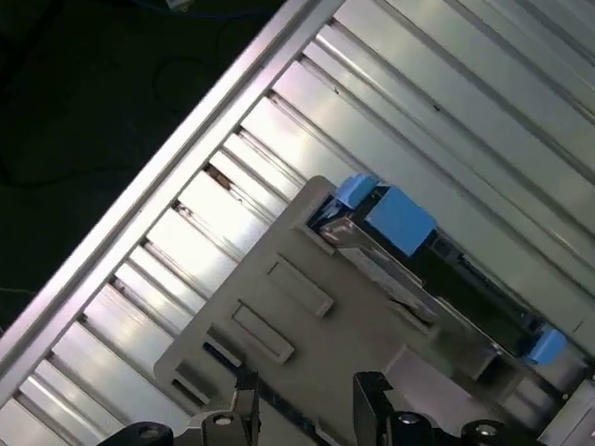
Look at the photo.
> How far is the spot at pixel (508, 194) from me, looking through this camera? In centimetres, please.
35.4 centimetres
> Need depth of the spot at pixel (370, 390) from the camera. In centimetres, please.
13.6 centimetres
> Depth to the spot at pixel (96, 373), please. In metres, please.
0.329 metres
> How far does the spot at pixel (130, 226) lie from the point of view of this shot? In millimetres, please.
337 millimetres
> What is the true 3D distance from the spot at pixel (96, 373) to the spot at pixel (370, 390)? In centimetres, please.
27.6 centimetres
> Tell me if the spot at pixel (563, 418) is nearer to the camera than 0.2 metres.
no
